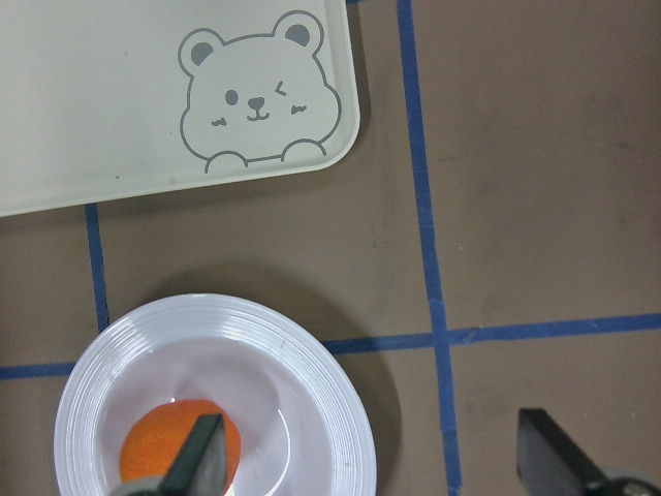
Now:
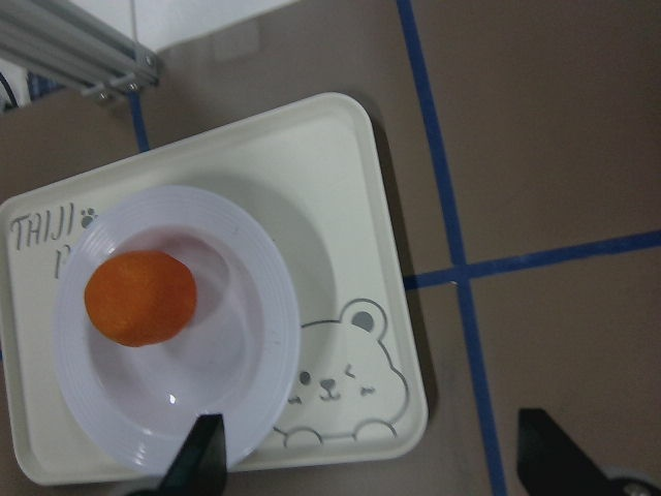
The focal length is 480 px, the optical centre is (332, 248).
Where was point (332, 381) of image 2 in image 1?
[261, 100]
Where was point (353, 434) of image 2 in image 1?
[281, 155]
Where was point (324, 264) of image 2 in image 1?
out of view
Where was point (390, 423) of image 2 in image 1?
[320, 142]
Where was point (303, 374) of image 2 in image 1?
[228, 93]
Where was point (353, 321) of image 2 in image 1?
[287, 35]
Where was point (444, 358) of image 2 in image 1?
[380, 73]
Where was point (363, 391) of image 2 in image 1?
[293, 109]
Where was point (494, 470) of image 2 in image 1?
[419, 184]
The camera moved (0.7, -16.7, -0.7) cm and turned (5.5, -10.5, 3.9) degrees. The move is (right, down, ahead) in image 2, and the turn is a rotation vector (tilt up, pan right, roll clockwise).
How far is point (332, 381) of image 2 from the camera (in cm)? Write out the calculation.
Same point in image 1: (261, 100)
Lens distortion: small
With the camera's turn undone = (261, 100) rotated by (-5.5, 10.5, -3.9) degrees = (342, 153)
Disparity in y = 153 - 381 = -228 px
Pixels from centre = 153 - 248 = -95 px
Depth = (focal length * move down - pixels from centre * move ahead) / disparity = (480 * (-16.7) - (-95) * (-0.7)) / (-228) = (-8016 - 66.5) / (-228) = -8082.5 / (-228) = 35.4 cm
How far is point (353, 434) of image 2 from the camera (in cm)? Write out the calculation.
Same point in image 1: (281, 155)
Lens distortion: small
With the camera's turn undone = (281, 155) rotated by (-5.5, 10.5, -3.9) degrees = (365, 203)
Disparity in y = 203 - 434 = -231 px
Pixels from centre = 203 - 248 = -45 px
Depth = (focal length * move down - pixels from centre * move ahead) / disparity = (480 * (-16.7) - (-45) * (-0.7)) / (-231) = (-8016 - 31.5) / (-231) = -8047.5 / (-231) = 34.8 cm
